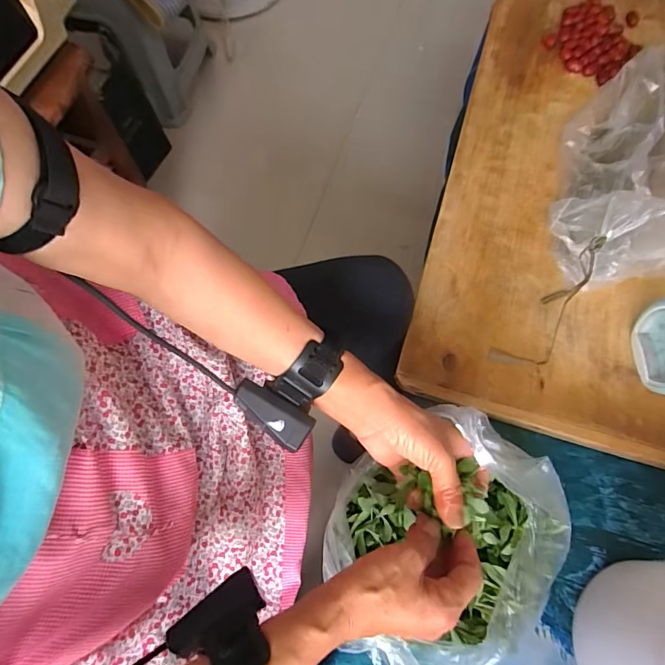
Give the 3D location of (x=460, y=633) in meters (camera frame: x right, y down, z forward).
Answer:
(0.124, 0.293, 0.399)

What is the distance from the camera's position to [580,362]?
1.774 ft

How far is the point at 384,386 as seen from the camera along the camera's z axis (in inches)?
14.22

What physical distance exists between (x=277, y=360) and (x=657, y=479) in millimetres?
497

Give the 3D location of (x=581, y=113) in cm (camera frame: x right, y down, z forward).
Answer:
(39.3, -34.0, 69.4)

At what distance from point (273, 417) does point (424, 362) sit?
258mm

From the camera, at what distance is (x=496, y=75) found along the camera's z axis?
737 millimetres

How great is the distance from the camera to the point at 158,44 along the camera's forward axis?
1128mm

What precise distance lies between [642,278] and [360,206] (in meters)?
1.139

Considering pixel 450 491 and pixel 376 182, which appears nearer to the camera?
pixel 450 491

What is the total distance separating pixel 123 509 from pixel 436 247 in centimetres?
48.2

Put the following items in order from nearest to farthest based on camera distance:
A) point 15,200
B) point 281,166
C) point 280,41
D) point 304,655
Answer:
1. point 15,200
2. point 304,655
3. point 280,41
4. point 281,166

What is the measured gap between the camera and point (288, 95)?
4.707 ft

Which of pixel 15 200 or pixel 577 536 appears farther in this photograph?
pixel 577 536

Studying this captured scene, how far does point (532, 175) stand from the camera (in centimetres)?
65.8

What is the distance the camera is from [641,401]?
520 mm

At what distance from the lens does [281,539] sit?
0.434 metres

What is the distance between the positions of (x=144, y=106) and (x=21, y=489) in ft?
4.001

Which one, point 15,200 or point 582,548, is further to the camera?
point 582,548

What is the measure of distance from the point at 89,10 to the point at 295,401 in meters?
1.120

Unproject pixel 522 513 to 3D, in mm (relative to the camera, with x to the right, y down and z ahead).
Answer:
(193, 184, 422)

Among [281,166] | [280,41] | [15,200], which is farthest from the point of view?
[281,166]

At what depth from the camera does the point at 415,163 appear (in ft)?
5.245
